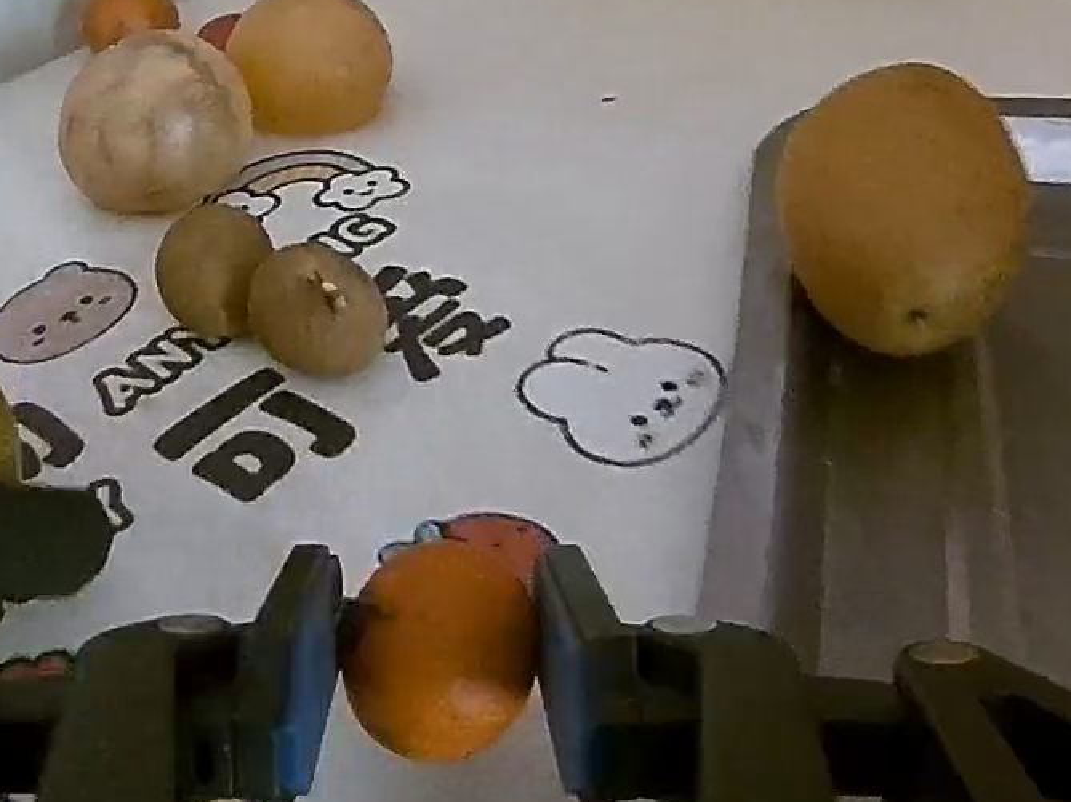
(1) With pixel rows counted downward from the top edge, which has the larger row number, the small orange @ (x=444, y=620) or the small brown fruit @ (x=311, y=308)?
Solution: The small orange
(2) To centre the tray @ (x=871, y=497) in the frame, would a left or right pan of the camera help?
Solution: Right
(3) A time-of-flight sensor at the camera times light round trips. Which gives the longer round trip: the small orange @ (x=444, y=620) or the small brown fruit @ (x=311, y=308)?
Solution: The small brown fruit
(4) Which of the small orange @ (x=444, y=620) or the small brown fruit @ (x=311, y=308) could a straight wire from the camera reach using the shorter length?
Solution: The small orange
